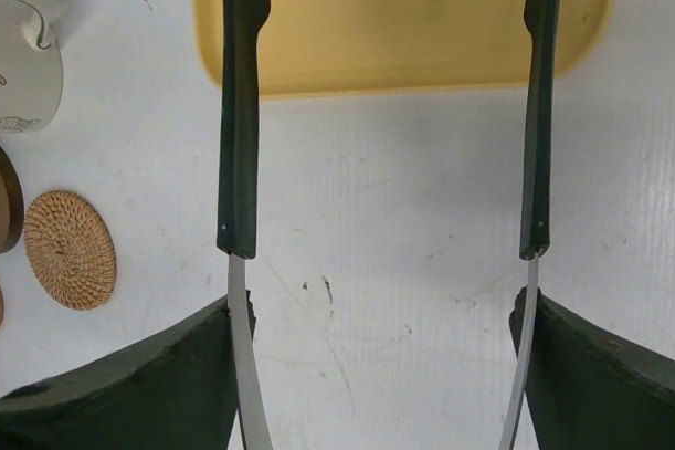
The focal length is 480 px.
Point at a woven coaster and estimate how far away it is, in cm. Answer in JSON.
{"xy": [65, 237], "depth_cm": 37.1}
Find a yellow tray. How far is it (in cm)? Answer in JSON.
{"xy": [358, 38], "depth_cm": 25.2}
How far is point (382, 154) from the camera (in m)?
0.263
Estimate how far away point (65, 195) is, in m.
0.362
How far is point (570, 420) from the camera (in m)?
0.102
